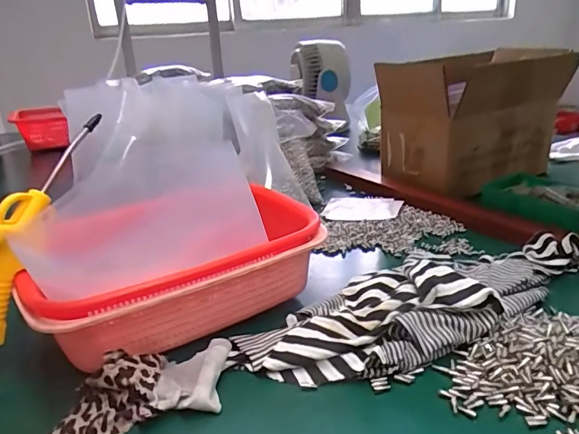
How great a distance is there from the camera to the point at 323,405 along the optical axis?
36.7cm

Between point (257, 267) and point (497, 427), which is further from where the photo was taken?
point (257, 267)

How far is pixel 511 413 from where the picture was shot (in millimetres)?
339

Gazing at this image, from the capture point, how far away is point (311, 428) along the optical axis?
14.04 inches

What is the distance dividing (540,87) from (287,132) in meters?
0.432

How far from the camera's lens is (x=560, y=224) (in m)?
0.595

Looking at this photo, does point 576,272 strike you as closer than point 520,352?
No

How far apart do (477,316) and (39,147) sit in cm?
137.9

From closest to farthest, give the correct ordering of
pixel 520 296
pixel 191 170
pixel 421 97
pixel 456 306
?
pixel 456 306 → pixel 520 296 → pixel 191 170 → pixel 421 97

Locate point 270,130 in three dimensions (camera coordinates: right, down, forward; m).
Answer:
(-0.027, -0.123, 0.643)

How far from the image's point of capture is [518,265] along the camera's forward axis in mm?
496

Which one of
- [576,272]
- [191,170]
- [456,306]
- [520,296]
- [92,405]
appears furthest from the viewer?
[191,170]

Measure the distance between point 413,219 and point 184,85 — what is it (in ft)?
1.651

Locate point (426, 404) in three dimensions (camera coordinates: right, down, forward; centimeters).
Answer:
(10.7, 14.7, 35.5)

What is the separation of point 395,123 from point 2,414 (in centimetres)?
67.8

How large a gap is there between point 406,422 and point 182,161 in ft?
1.429

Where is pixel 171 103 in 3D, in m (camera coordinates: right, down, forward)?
(-0.239, -0.229, 0.924)

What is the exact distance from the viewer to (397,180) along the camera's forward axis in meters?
0.825

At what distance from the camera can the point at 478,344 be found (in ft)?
1.320

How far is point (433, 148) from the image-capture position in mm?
748

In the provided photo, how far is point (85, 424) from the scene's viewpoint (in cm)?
35.2

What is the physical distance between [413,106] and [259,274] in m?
0.451
